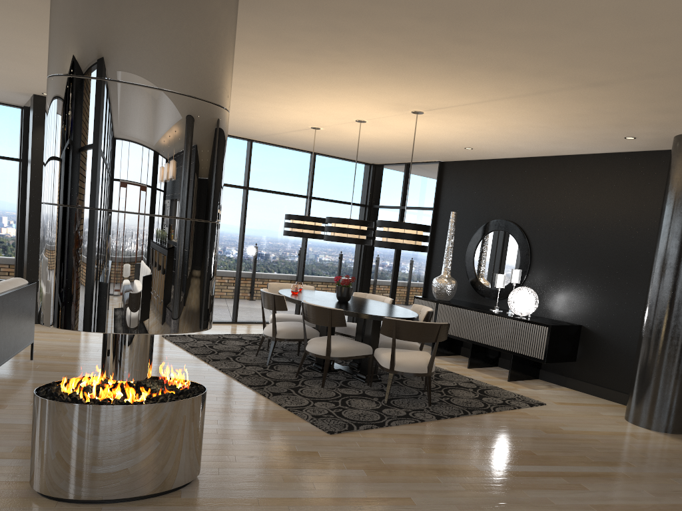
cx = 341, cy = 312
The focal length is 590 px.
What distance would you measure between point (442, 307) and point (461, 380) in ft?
4.77

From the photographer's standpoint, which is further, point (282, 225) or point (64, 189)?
point (282, 225)

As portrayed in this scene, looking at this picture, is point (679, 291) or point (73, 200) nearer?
point (73, 200)

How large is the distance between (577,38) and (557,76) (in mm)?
736

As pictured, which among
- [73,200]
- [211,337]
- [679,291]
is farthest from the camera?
[211,337]

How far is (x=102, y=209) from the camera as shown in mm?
2775

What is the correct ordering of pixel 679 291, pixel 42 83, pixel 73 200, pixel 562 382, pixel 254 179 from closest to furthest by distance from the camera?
pixel 73 200 → pixel 679 291 → pixel 42 83 → pixel 562 382 → pixel 254 179

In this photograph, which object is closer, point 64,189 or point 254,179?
point 64,189

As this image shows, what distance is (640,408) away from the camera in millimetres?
5596

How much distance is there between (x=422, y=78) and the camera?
448cm

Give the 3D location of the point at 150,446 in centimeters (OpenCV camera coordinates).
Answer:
(-99, 70, 305)

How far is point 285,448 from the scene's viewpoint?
405 centimetres

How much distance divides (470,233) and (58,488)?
256 inches

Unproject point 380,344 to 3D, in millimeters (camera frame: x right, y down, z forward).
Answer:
(422, 347, 6257)

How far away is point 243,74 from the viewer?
4951 millimetres

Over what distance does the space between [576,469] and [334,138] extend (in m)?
5.18

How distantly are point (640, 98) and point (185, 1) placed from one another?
3.37m

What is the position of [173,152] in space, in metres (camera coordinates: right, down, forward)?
(-0.82, -0.78, 2.86)

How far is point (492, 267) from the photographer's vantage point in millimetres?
7885

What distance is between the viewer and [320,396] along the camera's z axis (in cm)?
535

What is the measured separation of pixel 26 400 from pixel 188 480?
1.94 metres

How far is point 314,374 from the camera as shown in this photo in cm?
620

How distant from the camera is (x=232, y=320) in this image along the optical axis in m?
8.93
